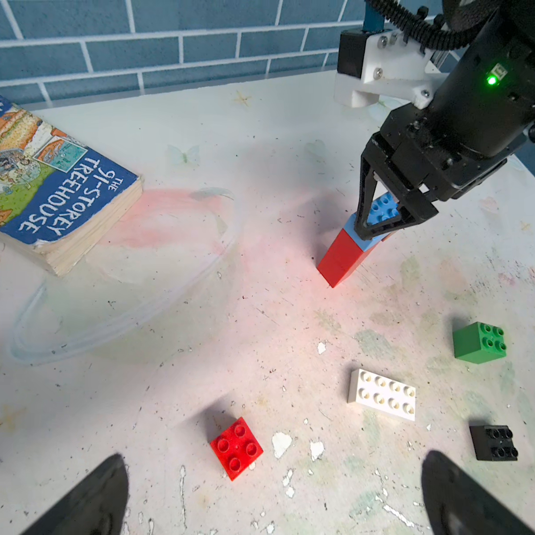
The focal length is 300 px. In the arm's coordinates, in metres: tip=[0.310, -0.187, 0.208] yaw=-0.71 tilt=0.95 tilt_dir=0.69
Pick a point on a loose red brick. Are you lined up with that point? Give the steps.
Loose red brick: pixel (236, 446)
Spot straight below the gripper: (227, 451)
Error right in the image ≈ 0.007 m
Error up in the image ≈ 0.003 m
Image right, in the arm's axes = (cos(yaw), sin(yaw)) = (cos(-0.71), sin(-0.71)) = (0.758, -0.652)
Image up, in the arm's axes = (-sin(yaw), cos(yaw)) = (0.652, 0.758)
Move = error right × image right + error up × image up = 0.007 × (0.758, -0.652) + 0.003 × (0.652, 0.758) = (0.007, -0.002) m
Target = tip + move = (0.310, -0.187) + (0.007, -0.002) = (0.317, -0.189) m
Distance to move = √(0.007² + (-0.002)²) = 0.007 m
Lined up (within 0.02 m)? 0.007 < 0.02, so yes
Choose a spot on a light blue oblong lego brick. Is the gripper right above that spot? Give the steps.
Light blue oblong lego brick: pixel (381, 211)
Spot straight below the gripper: (227, 451)
Error right in the image ≈ 0.108 m
Error up in the image ≈ 0.168 m
Image right, in the arm's axes = (cos(yaw), sin(yaw)) = (cos(-0.71), sin(-0.71)) = (0.758, -0.652)
Image up, in the arm's axes = (-sin(yaw), cos(yaw)) = (0.652, 0.758)
Move = error right × image right + error up × image up = 0.108 × (0.758, -0.652) + 0.168 × (0.652, 0.758) = (0.191, 0.057) m
Target = tip + move = (0.310, -0.187) + (0.191, 0.057) = (0.501, -0.130) m
Distance to move = √(0.191² + 0.057²) = 0.199 m
Lined up (within 0.02 m)? 0.199 ≥ 0.02, so no
